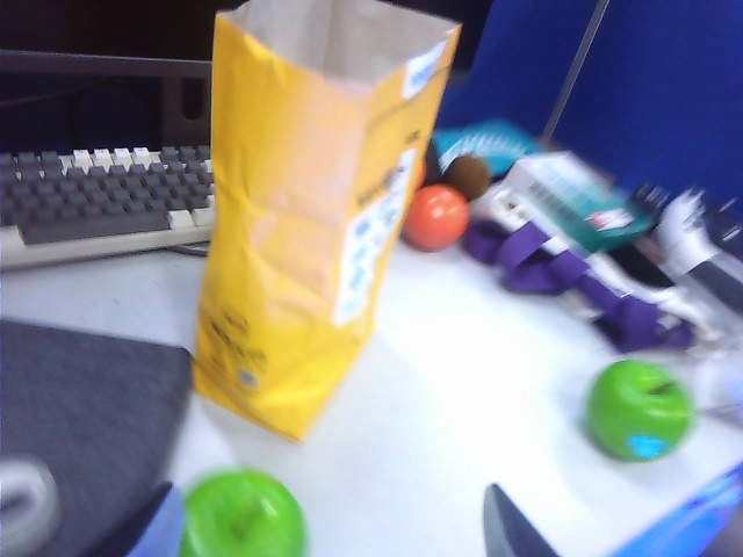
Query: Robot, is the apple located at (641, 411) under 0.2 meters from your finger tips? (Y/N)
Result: N
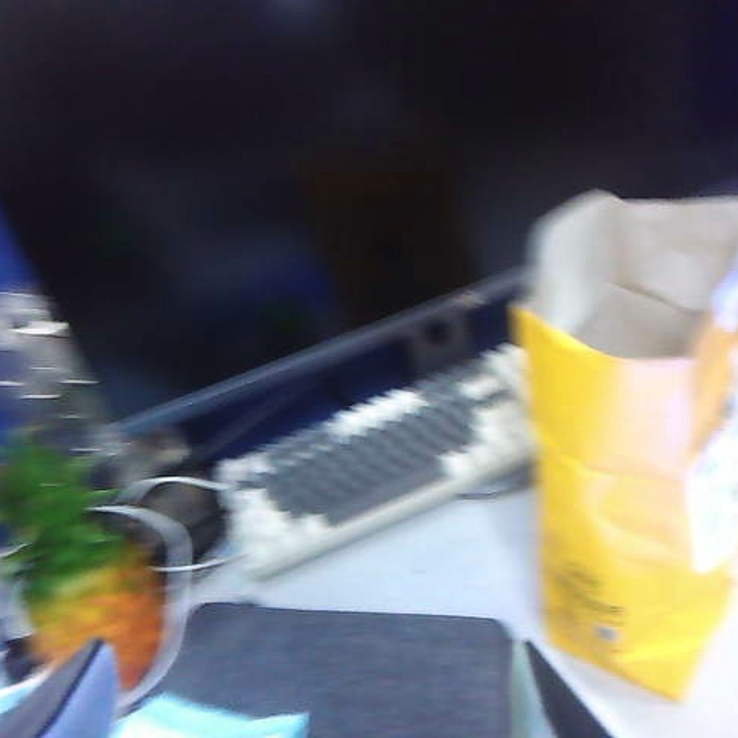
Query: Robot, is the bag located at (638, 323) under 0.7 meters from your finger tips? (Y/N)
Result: Y
